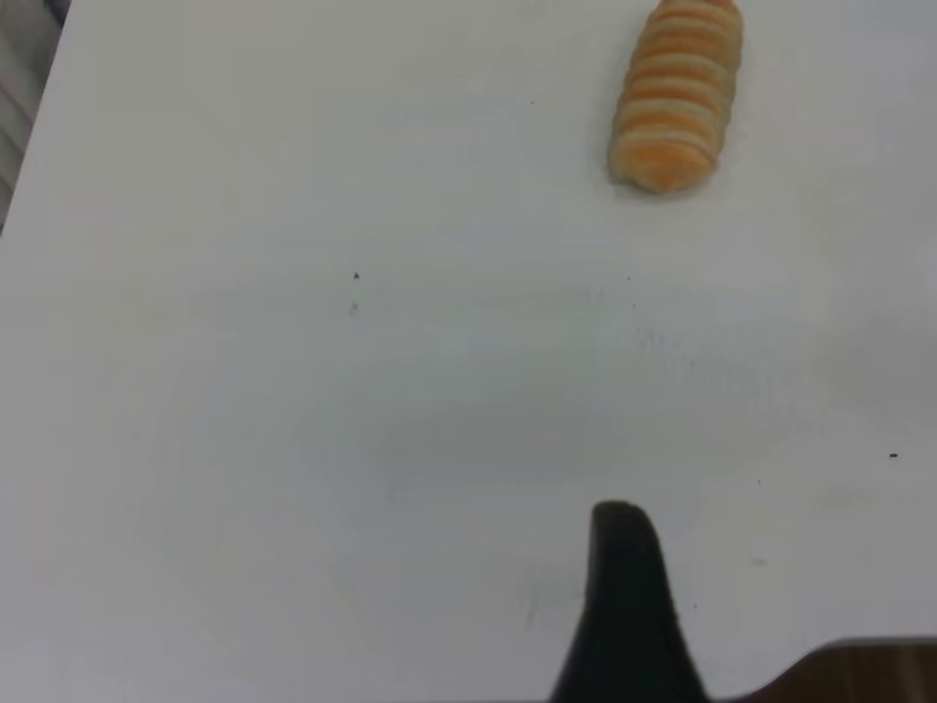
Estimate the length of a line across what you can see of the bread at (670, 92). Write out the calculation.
Real size ≈ 6.2 cm
Endpoints: (626, 84), (731, 103)
Apparent size = √((731 - 626)² + (103 - 84)²) = 107 px
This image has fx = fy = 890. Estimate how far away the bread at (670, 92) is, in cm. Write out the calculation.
Distance = focal length × real size / apparent size = 890 × 6.2 / 107 = 51.6 cm
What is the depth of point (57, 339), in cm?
50.2
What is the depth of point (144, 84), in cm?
58.7
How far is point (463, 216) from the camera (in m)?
0.531
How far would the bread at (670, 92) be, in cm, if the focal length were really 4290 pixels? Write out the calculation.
Distance = focal length × real size / apparent size = 4290 × 6.2 / 107 = 248.6 cm
